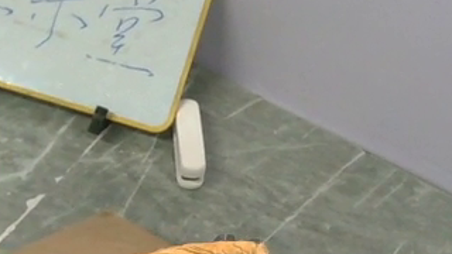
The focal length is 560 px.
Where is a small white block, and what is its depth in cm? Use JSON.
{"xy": [188, 127], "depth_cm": 61.6}
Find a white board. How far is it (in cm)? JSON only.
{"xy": [78, 14], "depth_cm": 62.2}
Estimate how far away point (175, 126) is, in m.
0.62
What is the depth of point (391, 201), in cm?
67.1
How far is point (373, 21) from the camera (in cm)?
59.7
